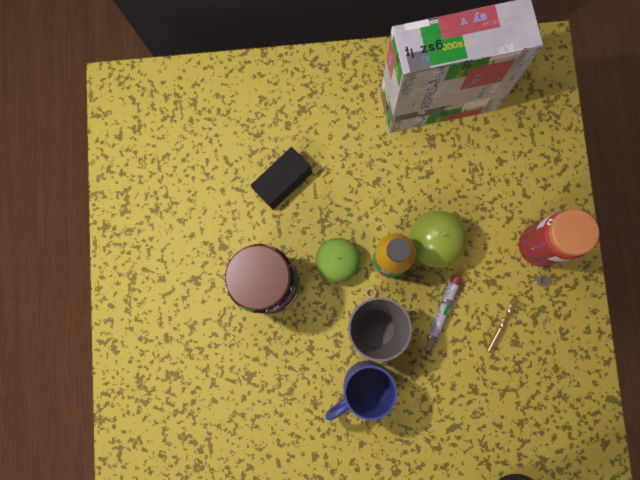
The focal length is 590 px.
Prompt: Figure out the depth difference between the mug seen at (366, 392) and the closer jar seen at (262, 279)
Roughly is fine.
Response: 117 mm.

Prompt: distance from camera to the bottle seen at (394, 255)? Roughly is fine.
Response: 746 mm.

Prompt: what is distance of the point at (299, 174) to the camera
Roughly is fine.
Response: 860 mm.

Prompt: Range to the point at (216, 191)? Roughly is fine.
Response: 907 mm.

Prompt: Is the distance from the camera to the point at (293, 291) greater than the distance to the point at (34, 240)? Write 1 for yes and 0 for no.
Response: 0

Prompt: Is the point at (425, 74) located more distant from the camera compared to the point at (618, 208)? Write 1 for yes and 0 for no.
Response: 0

